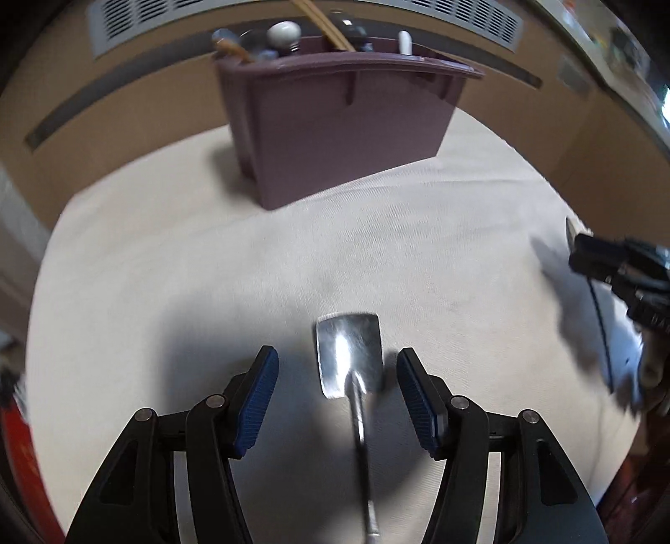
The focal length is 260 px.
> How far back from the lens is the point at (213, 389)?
Approximately 117 millimetres
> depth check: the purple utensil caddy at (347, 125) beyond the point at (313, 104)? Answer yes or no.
Yes
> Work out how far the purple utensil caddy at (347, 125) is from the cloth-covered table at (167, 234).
Approximately 151 millimetres
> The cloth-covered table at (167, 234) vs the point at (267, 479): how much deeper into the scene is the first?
Approximately 66 millimetres
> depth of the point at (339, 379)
Approximately 120 millimetres
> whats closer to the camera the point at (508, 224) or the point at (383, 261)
The point at (383, 261)
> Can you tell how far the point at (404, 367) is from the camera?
Approximately 105 millimetres
